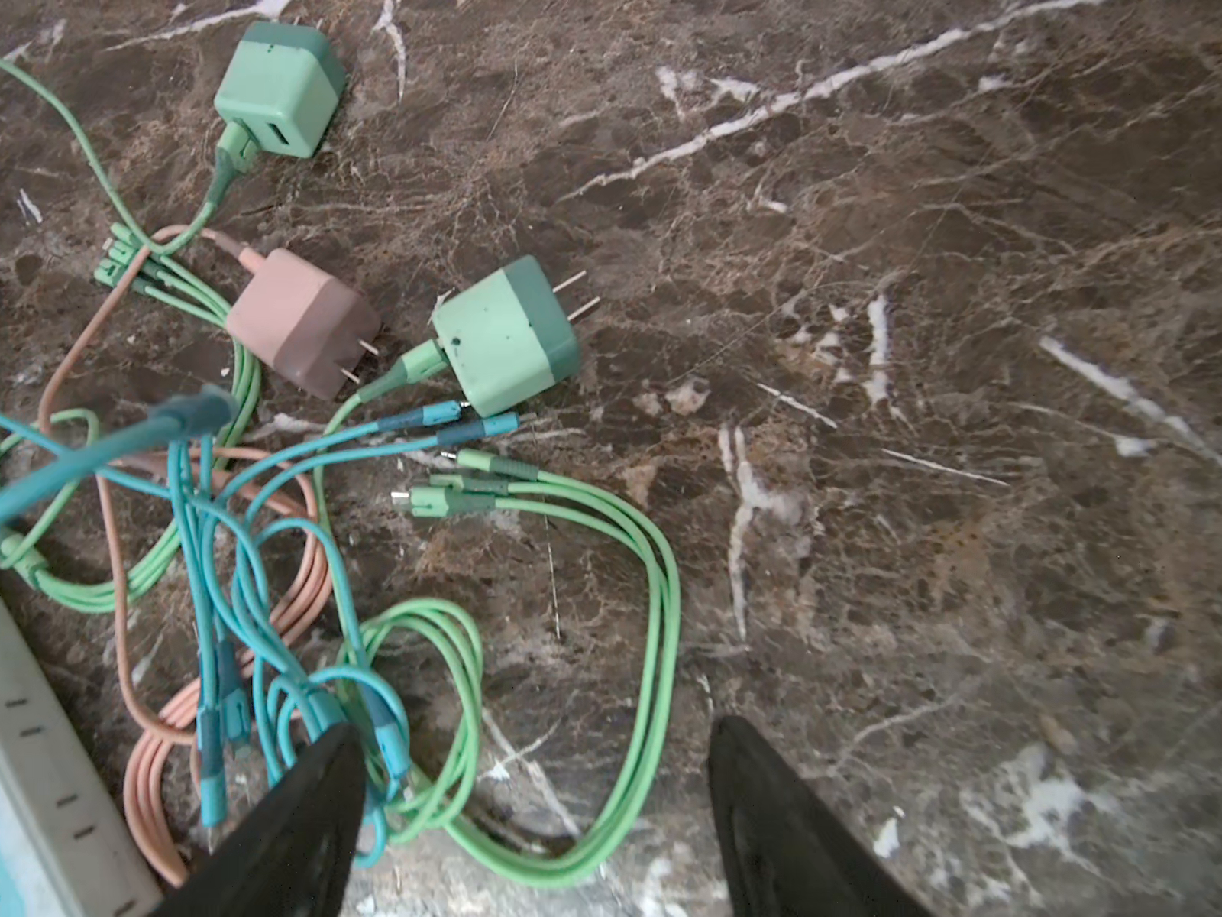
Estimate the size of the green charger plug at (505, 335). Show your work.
Real span ≈ 4.4 cm
Edge pixels: (479, 282), (535, 394)
Span in the image = sqrt((535 - 479)^2 + (394 - 282)^2) = 125 px
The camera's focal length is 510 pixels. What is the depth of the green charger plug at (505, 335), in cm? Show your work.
Distance = focal length * real span / span in the image = 510 * 4.4 / 125 = 18.0 cm
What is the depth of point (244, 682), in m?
0.190
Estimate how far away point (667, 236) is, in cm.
21.1
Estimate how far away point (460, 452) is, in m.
0.196
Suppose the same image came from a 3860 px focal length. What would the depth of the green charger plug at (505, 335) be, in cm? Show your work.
Distance = focal length * real span / span in the image = 3860 * 4.4 / 125 = 135.9 cm
